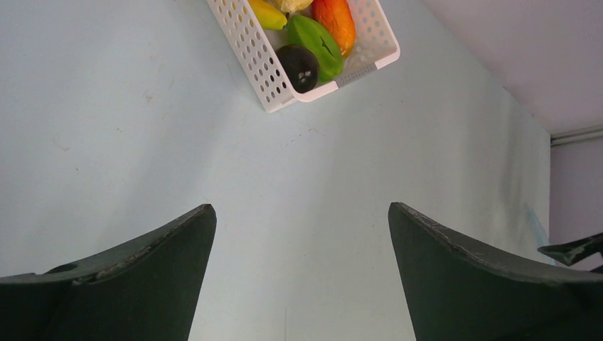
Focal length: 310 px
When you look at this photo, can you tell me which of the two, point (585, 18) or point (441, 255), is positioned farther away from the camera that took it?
point (585, 18)
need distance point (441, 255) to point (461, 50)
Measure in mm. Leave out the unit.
726
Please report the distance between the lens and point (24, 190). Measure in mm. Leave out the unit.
265
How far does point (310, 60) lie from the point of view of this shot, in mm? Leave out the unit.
373
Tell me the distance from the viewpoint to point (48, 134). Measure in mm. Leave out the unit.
279
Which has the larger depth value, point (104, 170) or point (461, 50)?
point (461, 50)
